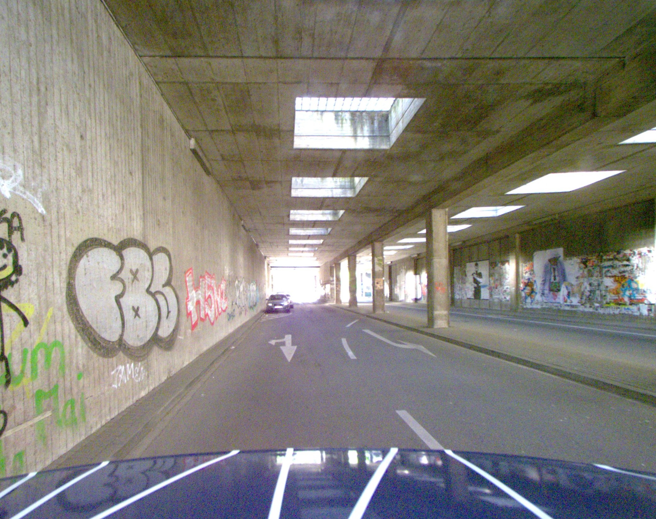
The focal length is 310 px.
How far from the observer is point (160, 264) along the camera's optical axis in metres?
4.87

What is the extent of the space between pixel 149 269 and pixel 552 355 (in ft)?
27.2

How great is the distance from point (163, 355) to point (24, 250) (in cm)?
302

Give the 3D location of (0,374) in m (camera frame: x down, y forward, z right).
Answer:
(0.84, 1.90, -2.43)

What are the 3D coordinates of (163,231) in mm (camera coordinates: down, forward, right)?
(-484, 5102, -2890)

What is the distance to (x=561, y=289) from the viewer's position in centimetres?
1651

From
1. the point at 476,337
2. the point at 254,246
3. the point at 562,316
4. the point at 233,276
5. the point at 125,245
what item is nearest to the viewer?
the point at 125,245

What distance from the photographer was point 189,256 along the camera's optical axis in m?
6.47

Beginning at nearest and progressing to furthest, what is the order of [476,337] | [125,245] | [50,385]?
[50,385]
[125,245]
[476,337]

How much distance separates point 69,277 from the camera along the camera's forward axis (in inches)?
106

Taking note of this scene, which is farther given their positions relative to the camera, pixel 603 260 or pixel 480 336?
pixel 603 260

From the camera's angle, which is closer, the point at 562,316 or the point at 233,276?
the point at 233,276

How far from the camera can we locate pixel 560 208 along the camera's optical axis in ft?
49.2

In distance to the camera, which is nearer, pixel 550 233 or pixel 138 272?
pixel 138 272

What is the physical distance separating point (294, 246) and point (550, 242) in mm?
14746

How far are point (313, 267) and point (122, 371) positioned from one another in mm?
42376

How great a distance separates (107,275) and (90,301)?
448 millimetres

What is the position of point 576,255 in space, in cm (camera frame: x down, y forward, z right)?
(-8, 1590, 1120)

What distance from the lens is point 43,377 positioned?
2.27 m

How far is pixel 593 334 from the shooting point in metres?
11.1

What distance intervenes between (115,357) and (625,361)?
9.47 meters

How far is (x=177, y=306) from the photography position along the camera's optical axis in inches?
219

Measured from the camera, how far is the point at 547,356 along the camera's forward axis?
707 cm
